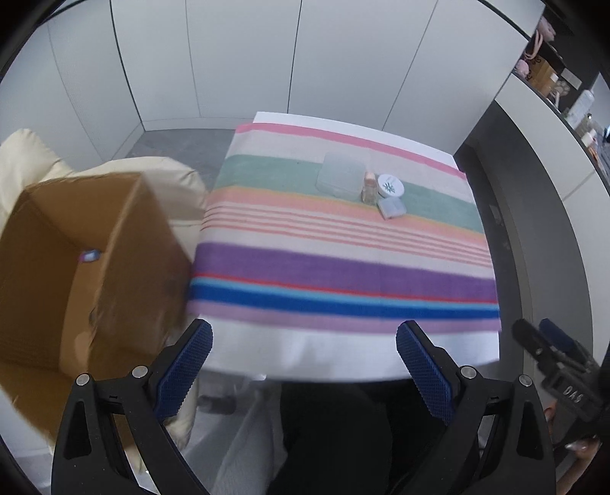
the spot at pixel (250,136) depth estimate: 440 millimetres
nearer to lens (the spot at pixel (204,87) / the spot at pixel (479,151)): The spot at pixel (204,87)
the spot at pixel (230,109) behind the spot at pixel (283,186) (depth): 568 millimetres
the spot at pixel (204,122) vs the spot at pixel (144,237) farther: The spot at pixel (204,122)
